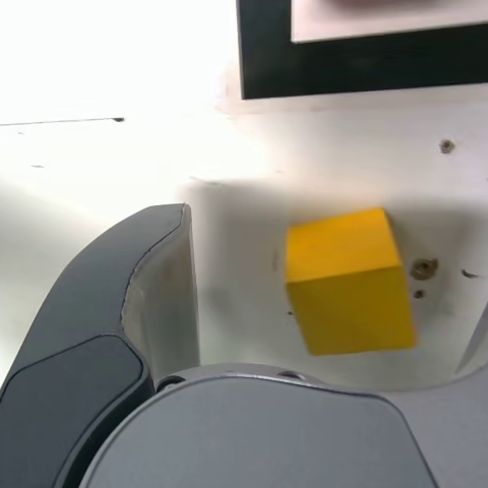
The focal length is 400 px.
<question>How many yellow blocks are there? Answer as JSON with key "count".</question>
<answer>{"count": 1}</answer>
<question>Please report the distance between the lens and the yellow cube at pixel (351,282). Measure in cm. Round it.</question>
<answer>14 centimetres.</answer>
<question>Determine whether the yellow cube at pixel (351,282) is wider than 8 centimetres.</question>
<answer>No.</answer>
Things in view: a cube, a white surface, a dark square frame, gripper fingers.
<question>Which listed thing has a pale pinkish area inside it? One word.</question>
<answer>Frame</answer>
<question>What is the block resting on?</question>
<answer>A white surface</answer>
